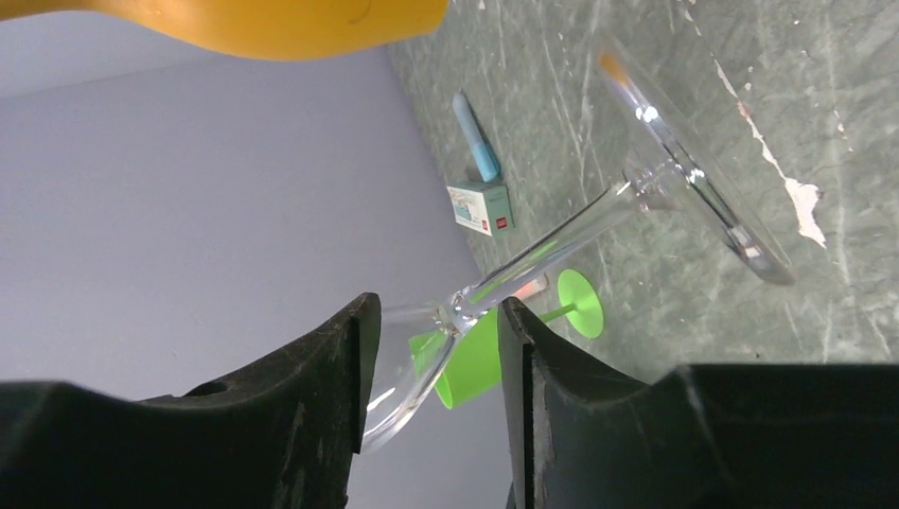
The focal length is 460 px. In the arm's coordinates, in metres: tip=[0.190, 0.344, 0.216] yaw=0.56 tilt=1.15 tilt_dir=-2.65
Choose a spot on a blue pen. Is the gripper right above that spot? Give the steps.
Blue pen: at (485, 158)
Going straight down, the gripper lands at: (861, 159)
Error right in the picture ≈ -0.321 m
Error up in the picture ≈ -0.197 m
Picture right, in the arm's axes = (cos(yaw), sin(yaw)) = (cos(0.56), sin(0.56)) = (0.847, 0.531)
Picture up, in the arm's axes = (-sin(yaw), cos(yaw)) = (-0.531, 0.847)
Move = error right · picture right + error up · picture up = -0.321 · (0.847, 0.531) + (-0.197) · (-0.531, 0.847) = (-0.167, -0.337) m
New position = tip + move = (0.190, 0.344) + (-0.167, -0.337) = (0.023, 0.007) m
Distance to move = √((-0.167)² + (-0.337)²) = 0.376 m
Lined up (within 0.02 m)? 0.376 ≥ 0.02, so no
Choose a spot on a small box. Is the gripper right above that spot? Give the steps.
Small box: at (478, 198)
Going straight down, the gripper lands at: (861, 159)
Error right in the picture ≈ -0.297 m
Error up in the picture ≈ -0.234 m
Picture right, in the arm's axes = (cos(yaw), sin(yaw)) = (cos(0.56), sin(0.56)) = (0.847, 0.531)
Picture up, in the arm's axes = (-sin(yaw), cos(yaw)) = (-0.531, 0.847)
Move = error right · picture right + error up · picture up = -0.297 · (0.847, 0.531) + (-0.234) · (-0.531, 0.847) = (-0.127, -0.356) m
New position = tip + move = (0.190, 0.344) + (-0.127, -0.356) = (0.063, -0.012) m
Distance to move = √((-0.127)² + (-0.356)²) = 0.378 m
Lined up (within 0.02 m)? 0.378 ≥ 0.02, so no
